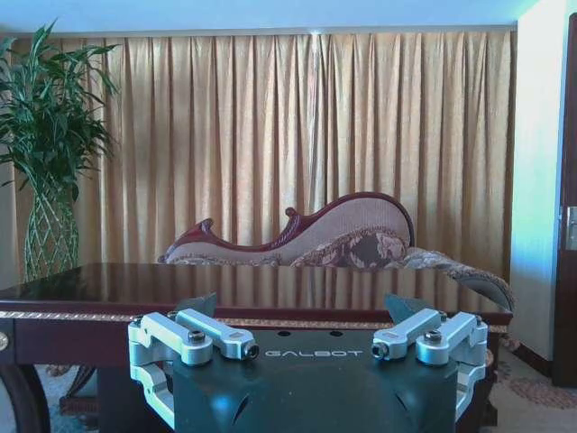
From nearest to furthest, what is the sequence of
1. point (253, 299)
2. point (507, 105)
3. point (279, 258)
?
point (253, 299) < point (279, 258) < point (507, 105)

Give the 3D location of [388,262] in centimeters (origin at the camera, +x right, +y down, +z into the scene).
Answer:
(59.8, 24.9, 203.6)

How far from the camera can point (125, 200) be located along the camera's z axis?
297.6cm

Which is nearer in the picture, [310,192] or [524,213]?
[524,213]

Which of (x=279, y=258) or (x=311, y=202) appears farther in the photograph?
(x=311, y=202)

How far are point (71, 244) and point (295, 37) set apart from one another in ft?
7.50

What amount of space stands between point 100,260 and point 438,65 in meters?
3.24

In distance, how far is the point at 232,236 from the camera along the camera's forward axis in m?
2.95

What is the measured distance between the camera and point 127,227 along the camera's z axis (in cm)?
298.8

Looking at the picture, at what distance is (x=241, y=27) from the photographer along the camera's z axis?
104.79 inches

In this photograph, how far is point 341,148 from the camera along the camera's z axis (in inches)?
114.05

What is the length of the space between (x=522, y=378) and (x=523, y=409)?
360 mm

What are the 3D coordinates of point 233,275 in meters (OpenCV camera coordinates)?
(-0.150, 0.168, 1.048)

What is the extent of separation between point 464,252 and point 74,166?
294.2 cm

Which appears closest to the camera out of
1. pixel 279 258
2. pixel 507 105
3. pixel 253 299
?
pixel 253 299

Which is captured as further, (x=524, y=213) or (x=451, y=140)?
(x=451, y=140)

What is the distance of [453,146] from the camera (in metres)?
2.85

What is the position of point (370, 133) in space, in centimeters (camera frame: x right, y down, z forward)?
(70.7, -70.2, 288.1)

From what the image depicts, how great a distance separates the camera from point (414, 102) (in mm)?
2843

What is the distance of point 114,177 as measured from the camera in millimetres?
2983

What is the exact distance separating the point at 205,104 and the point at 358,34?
4.501 feet

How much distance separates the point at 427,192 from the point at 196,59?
2186 millimetres

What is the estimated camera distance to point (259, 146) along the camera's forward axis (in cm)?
290.7
